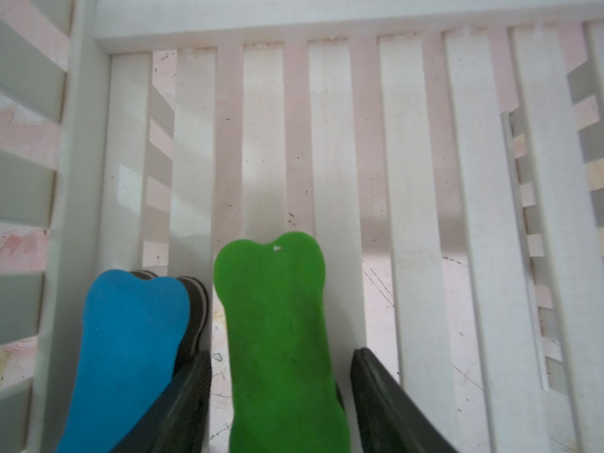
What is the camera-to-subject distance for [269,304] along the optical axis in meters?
0.084

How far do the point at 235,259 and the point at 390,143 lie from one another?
79 mm

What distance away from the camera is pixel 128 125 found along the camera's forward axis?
4.30 inches

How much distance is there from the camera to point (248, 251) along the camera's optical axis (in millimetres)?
86

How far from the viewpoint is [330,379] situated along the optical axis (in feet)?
0.269

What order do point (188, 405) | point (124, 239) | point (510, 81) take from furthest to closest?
point (510, 81) → point (124, 239) → point (188, 405)

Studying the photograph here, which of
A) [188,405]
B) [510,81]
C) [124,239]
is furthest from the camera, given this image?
[510,81]

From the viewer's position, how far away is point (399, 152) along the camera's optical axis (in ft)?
0.364

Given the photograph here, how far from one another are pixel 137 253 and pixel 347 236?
8.9cm

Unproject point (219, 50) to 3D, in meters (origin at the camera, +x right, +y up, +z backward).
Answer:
(-0.039, 0.078, -0.115)

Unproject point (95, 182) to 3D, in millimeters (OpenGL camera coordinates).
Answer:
(-90, 18, -103)

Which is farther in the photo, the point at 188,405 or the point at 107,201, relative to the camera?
the point at 107,201

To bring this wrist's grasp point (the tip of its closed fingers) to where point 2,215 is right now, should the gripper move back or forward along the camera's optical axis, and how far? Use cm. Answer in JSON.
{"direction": "back", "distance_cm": 2.1}

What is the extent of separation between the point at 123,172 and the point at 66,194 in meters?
0.023

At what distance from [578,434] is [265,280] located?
12.5cm

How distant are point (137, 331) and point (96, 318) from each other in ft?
0.050

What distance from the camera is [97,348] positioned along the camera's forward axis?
8.2 cm

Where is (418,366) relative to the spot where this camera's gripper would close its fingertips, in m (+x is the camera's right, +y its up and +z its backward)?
(0.051, -0.001, -0.005)

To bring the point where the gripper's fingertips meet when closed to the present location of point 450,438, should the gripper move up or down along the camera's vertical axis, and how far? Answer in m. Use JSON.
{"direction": "down", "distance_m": 0.023}

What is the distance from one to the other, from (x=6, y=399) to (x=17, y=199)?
0.060m

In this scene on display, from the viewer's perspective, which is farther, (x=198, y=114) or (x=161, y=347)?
(x=198, y=114)

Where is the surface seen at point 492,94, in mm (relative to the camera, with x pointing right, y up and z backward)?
(81, 53, -115)

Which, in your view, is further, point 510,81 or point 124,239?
point 510,81

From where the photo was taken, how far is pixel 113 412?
0.259ft

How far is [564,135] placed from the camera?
11.3 centimetres

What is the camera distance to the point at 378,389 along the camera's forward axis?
7.7 cm

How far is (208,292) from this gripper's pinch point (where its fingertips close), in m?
0.038
